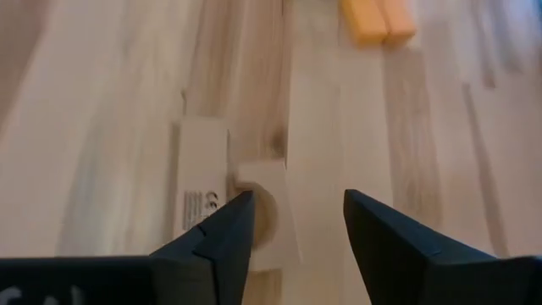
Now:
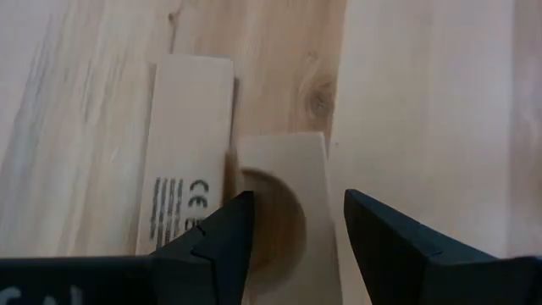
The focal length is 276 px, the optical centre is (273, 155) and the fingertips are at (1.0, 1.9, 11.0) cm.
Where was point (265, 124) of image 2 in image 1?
[246, 157]
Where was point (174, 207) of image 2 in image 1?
[197, 209]
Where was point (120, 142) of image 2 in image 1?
[154, 172]
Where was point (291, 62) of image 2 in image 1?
[259, 119]
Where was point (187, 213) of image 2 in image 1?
[205, 213]
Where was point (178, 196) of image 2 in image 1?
[199, 203]
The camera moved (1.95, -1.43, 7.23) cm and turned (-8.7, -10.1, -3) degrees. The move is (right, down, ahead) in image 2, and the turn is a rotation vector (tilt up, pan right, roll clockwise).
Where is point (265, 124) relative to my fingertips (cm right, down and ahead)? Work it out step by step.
In image 1: (246, 157)
Lens distortion: small
With the camera's turn undone = (246, 157) rotated by (8.7, 10.1, 3) degrees = (296, 115)
Disparity in x = 296 − 265 = 31 px
Pixels from centre = 296 − 273 = 23 px
Depth = (focal length × move right − pixels from centre × move ahead) / disparity = (276 × 1.95 − 23 × 7.23) / 31 = (538.2 − 166.29) / 31 = 371.91 / 31 = 12.0 cm
Right of the camera = (x − centre x) × depth / focal length = (265 − 273) × 12.0 / 276 = -0.3 cm
Down from the camera = (y − centre y) × depth / focal length = (124 − 155) × 12.0 / 276 = -1.3 cm
Offset = (right, down, depth) − fingertips = (-0.3, -1.3, 12.0) − (1.0, 1.9, 11.0) = (-1.3, -3.2, 1.0) cm
Between the fingers? no
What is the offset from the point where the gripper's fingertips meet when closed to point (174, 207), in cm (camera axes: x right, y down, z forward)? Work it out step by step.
In image 1: (197, 209)
Lens distortion: small
With the camera's turn undone = (197, 209) rotated by (8.7, 10.1, 3) degrees = (247, 163)
Disparity in x = 247 − 174 = 73 px
Pixels from centre = 247 − 273 = -26 px
Depth = (focal length × move right − pixels from centre × move ahead) / disparity = (276 × 1.95 − (-26) × 7.23) / 73 = (538.2 − (-187.98)) / 73 = 726.18 / 73 = 9.9 cm
Right of the camera = (x − centre x) × depth / focal length = (174 − 273) × 9.9 / 276 = -3.6 cm
Down from the camera = (y − centre y) × depth / focal length = (207 − 155) × 9.9 / 276 = 1.9 cm
Offset = (right, down, depth) − fingertips = (-3.6, 1.9, 9.9) − (1.0, 1.9, 11.0) = (-4.6, 0.0, -1.1) cm
Between the fingers? maybe
